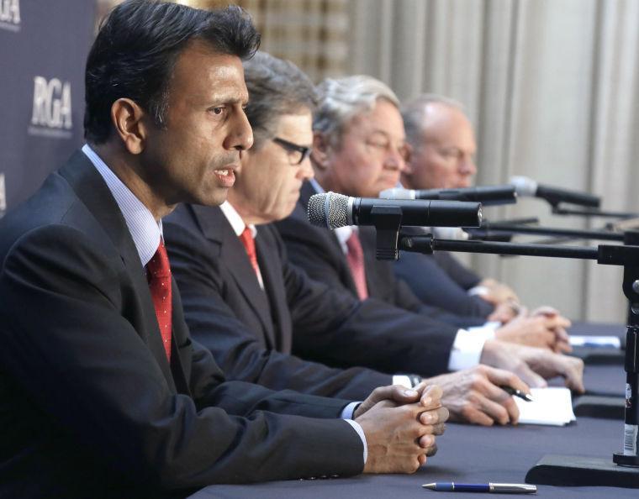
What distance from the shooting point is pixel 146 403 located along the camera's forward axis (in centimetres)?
310

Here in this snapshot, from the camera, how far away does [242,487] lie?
317cm

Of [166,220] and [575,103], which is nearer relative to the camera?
[166,220]

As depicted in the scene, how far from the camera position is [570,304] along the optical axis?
11695mm

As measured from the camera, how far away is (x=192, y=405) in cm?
331

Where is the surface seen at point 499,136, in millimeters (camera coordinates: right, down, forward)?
(994, -626, 11445)

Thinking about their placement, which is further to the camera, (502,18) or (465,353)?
(502,18)

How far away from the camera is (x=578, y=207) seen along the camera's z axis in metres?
11.1

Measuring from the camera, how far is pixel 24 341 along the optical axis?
10.3ft

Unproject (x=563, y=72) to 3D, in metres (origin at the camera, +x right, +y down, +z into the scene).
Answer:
(1.37, -0.99, 11.59)

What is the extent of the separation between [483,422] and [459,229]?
125 cm

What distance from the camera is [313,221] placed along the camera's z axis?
11.1 ft

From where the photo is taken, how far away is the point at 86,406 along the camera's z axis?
309 centimetres

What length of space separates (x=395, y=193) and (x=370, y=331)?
1792 mm

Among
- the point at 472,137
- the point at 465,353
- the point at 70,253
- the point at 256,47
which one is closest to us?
the point at 70,253

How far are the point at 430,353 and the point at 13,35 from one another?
5.01 feet

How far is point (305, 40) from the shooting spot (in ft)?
35.9

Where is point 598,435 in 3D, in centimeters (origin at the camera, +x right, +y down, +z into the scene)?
(58, 39, 432)

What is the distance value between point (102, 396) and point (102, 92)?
83 centimetres

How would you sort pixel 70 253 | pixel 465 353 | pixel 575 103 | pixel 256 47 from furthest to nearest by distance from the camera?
1. pixel 575 103
2. pixel 465 353
3. pixel 256 47
4. pixel 70 253

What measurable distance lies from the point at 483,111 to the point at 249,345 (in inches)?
270

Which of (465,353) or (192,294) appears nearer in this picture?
(192,294)

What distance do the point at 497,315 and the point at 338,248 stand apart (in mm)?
1233
